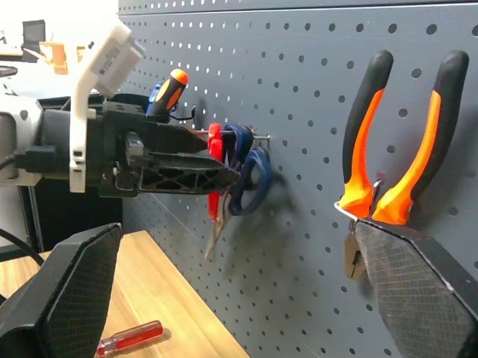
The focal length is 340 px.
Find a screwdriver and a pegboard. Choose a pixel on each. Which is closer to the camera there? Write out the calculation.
Screwdriver: at (170, 93), depth ~ 38.4 cm
Pegboard: at (277, 72), depth ~ 30.0 cm
Compare the depths: 30.0 < 38.4
Closer: pegboard
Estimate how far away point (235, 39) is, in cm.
34.1
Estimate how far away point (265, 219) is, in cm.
35.3
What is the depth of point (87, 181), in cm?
25.5
